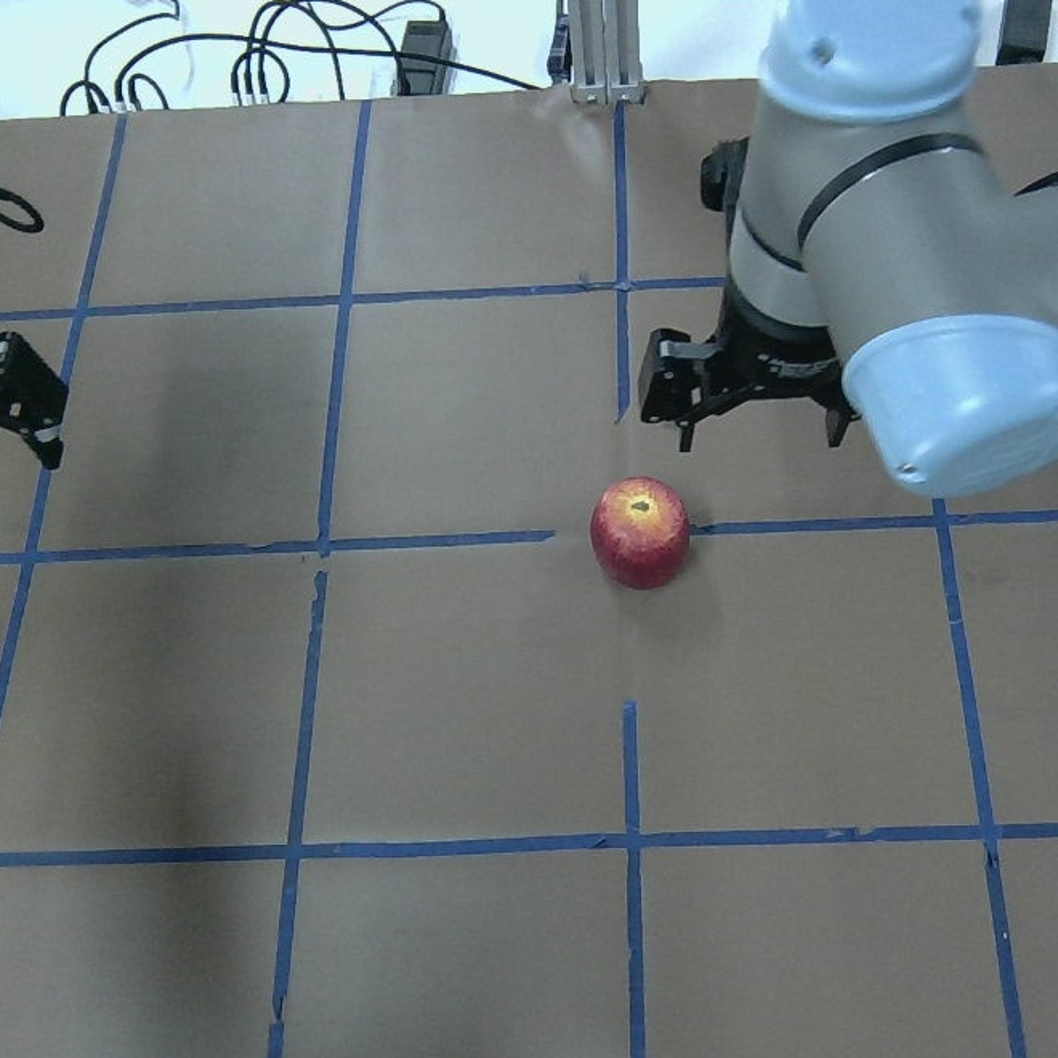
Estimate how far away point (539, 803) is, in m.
0.80
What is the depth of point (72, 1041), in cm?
74.8
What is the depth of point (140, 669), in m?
0.86
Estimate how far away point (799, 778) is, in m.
0.80
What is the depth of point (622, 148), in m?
1.04
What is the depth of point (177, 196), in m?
1.05
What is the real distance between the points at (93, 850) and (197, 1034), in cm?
15.4
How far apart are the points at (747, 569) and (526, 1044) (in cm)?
37.3
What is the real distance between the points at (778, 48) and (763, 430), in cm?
51.5
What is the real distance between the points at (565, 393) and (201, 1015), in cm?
53.7
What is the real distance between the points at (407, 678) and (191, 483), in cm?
25.7
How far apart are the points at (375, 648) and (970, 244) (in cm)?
58.8
